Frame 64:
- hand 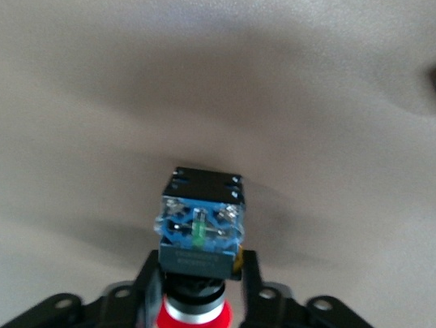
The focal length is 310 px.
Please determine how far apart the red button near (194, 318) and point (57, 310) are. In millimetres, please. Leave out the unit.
60

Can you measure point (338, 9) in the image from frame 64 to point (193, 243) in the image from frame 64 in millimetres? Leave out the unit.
109

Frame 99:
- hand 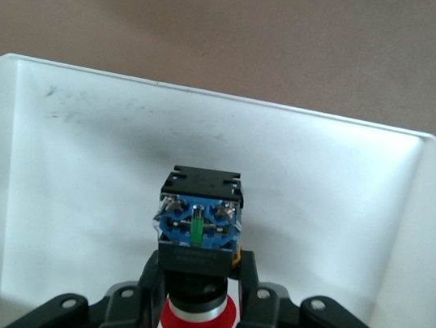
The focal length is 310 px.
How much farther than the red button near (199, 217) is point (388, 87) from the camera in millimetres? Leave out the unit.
152

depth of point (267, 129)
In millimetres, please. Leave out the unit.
193

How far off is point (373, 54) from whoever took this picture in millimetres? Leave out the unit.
283

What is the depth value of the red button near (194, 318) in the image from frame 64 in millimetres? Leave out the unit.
144

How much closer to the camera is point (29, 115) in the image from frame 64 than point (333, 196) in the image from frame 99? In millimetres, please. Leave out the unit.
51

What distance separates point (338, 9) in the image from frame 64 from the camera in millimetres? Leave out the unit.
117

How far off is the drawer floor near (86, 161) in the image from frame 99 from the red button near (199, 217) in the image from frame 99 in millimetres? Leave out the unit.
132

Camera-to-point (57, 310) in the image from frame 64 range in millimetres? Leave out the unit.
108

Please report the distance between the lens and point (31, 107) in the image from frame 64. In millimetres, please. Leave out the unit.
142

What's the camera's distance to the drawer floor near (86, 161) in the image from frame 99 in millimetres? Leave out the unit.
230

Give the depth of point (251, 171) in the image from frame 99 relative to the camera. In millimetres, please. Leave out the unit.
203

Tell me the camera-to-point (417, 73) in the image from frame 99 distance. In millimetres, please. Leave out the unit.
278

